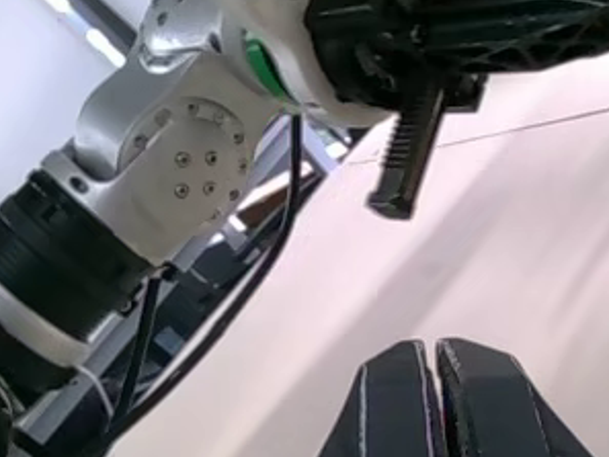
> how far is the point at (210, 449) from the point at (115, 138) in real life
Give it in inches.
10.7
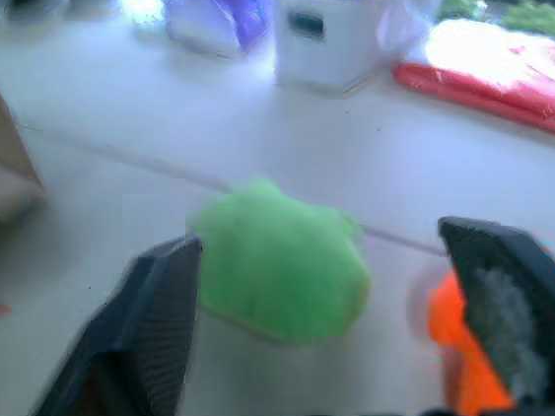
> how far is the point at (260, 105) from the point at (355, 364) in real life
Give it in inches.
9.6
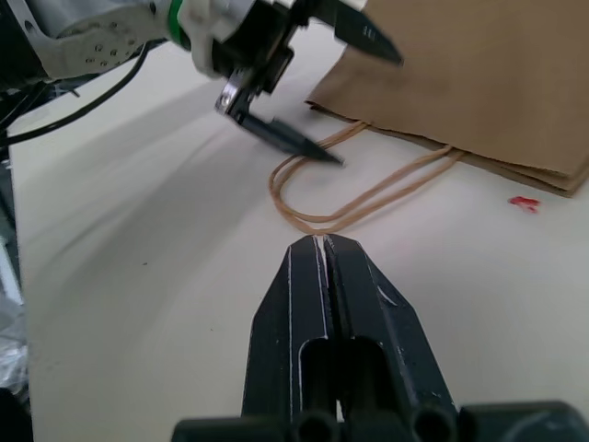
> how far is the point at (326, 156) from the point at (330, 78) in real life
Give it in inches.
3.6
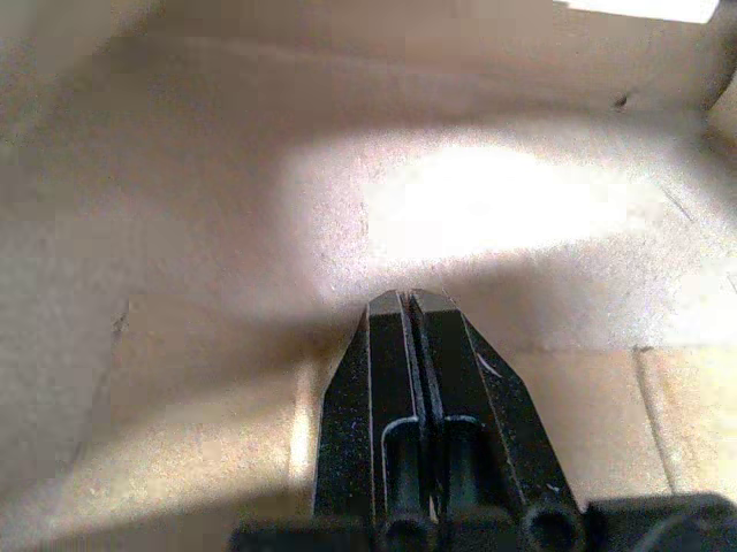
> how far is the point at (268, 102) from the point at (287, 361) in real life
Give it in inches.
3.0
